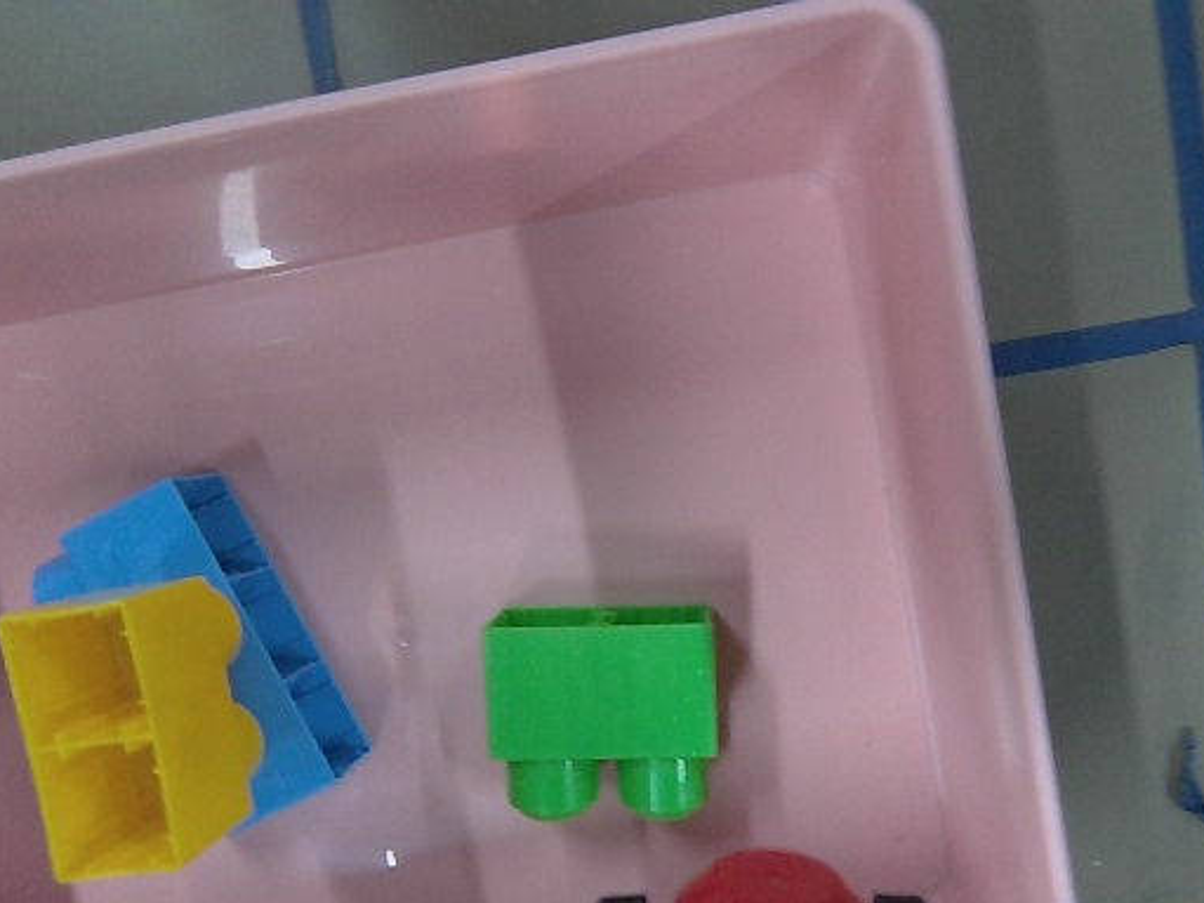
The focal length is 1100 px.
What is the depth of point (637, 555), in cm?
32.8
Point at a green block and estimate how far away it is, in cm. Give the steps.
Pixel: (592, 684)
Opposite edges: (488, 713), (715, 713)
Size in the image = 715 - 488 = 227 px
Physical size: about 6.2 cm
Depth = focal length * physical size / size in the image = 1100 * 6.2 / 227 = 30.0 cm
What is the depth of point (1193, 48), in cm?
30.7
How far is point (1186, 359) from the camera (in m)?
0.318
